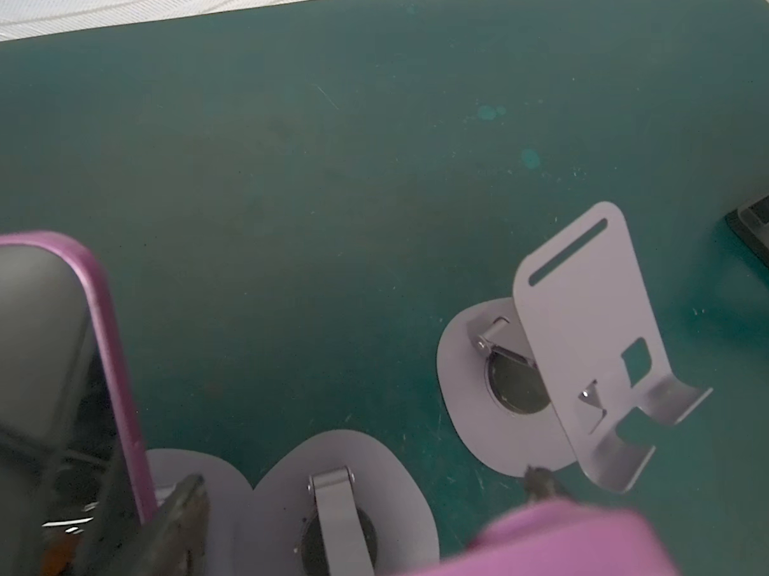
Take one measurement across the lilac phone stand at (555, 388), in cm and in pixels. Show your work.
Actual size ≈ 9.8 cm
Endpoints: (473, 453), (653, 314)
Size in pixels = √((653 - 473)² + (453 - 314)²) = 227 px
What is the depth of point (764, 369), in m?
0.24
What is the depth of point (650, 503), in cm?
20.3
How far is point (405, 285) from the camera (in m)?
0.24
